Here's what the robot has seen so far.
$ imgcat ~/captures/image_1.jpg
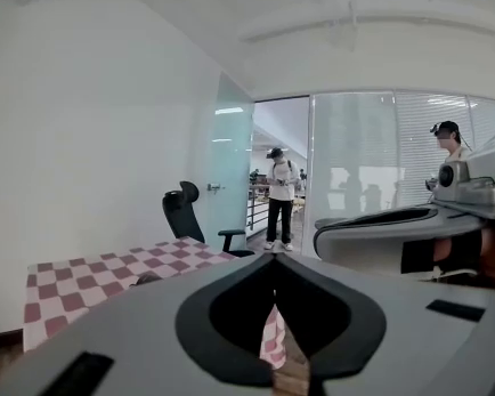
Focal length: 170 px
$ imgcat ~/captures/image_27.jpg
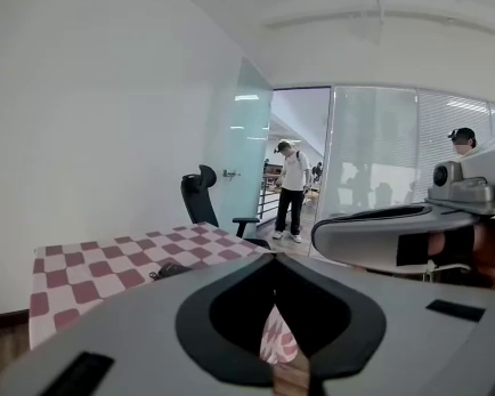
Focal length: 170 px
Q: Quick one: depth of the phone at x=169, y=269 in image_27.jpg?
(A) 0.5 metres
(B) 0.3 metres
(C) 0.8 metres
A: A
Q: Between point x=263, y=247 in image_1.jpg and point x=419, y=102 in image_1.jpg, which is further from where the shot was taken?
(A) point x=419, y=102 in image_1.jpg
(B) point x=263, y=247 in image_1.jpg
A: B
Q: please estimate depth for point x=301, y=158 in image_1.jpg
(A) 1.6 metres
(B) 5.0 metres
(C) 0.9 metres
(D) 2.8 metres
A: D
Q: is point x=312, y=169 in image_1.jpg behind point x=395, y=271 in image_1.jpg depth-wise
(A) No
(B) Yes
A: B
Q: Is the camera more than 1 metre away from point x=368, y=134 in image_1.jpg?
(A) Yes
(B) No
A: A
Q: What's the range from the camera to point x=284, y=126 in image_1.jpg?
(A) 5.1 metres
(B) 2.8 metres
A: B
